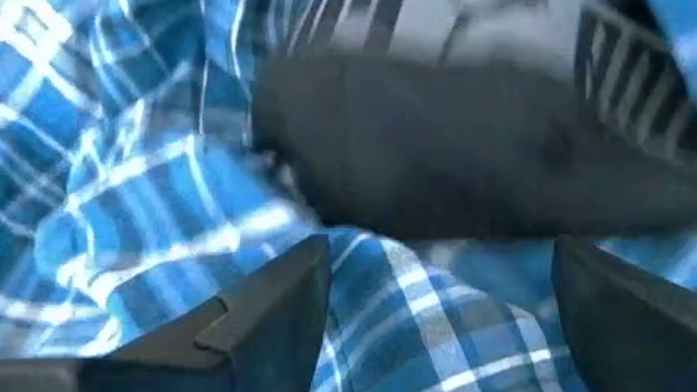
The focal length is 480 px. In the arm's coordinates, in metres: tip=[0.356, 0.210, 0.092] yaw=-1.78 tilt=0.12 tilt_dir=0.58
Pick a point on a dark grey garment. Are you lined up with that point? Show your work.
Dark grey garment: at (479, 145)
Going straight down, the gripper lands at: (450, 230)
Error right in the image ≈ 0.006 m
Error up in the image ≈ 0.023 m
Image right, in the arm's axes = (cos(yaw), sin(yaw)) = (cos(-1.78), sin(-1.78)) = (-0.208, -0.978)
Image up, in the arm's axes = (-sin(yaw), cos(yaw)) = (0.978, -0.208)
Move = error right · image right + error up · image up = 0.006 · (-0.208, -0.978) + 0.023 · (0.978, -0.208) = (0.021, -0.011) m
New position = tip + move = (0.356, 0.210) + (0.021, -0.011) = (0.377, 0.199) m
Length of the move = √(0.021² + (-0.011)²) = 0.024 m
Lined up (within 0.02 m)? 0.024 ≥ 0.02, so no
